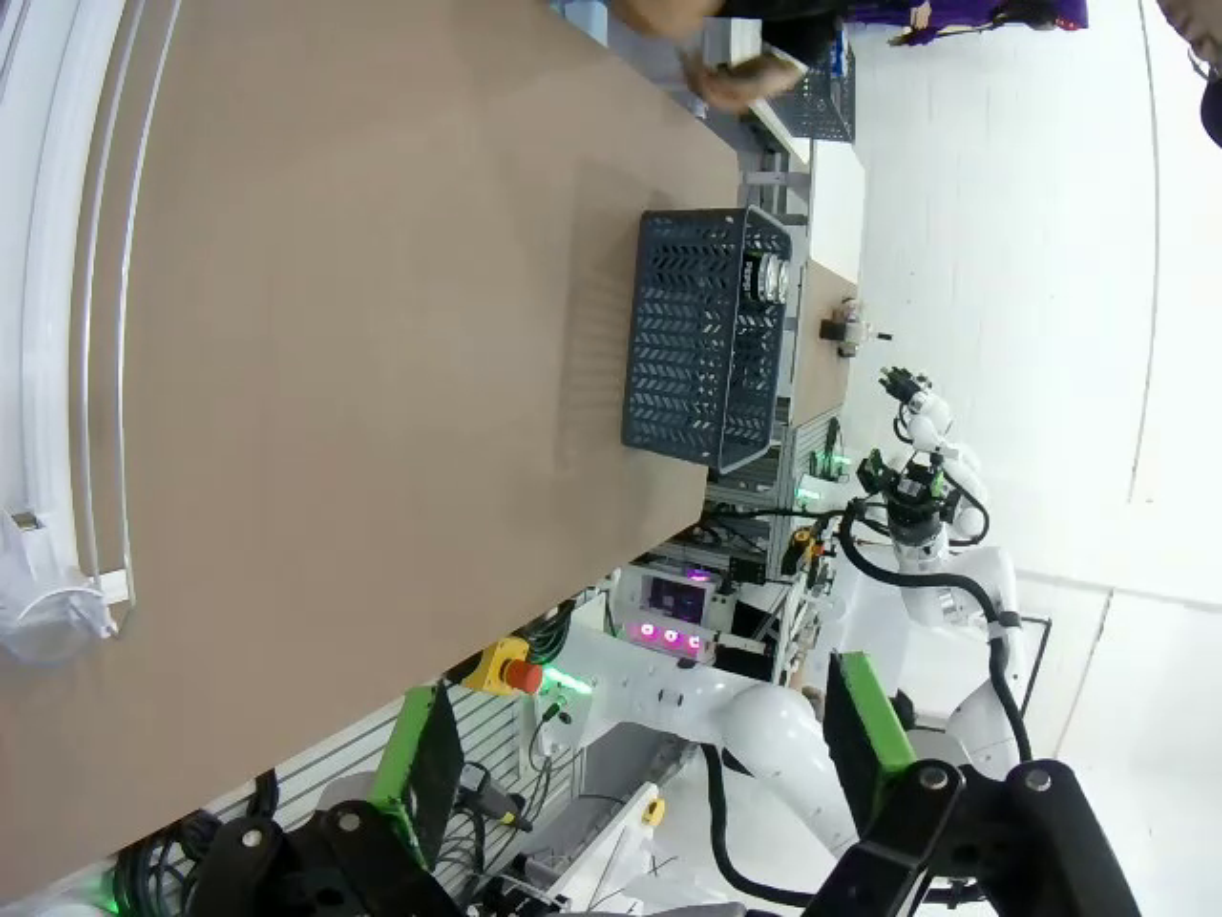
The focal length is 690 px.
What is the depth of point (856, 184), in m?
3.303
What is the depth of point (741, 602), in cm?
345.5
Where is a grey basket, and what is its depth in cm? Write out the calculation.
Pixel: (707, 344)
Edges: (696, 461), (718, 211)
Size in the image = sqrt((718 - 696)^2 + (461 - 211)^2) = 251 px
Physical size ≈ 27.7 cm
Depth = focal length * physical size / size in the image = 690 * 27.7 / 251 = 76.1 cm
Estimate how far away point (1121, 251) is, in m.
3.357
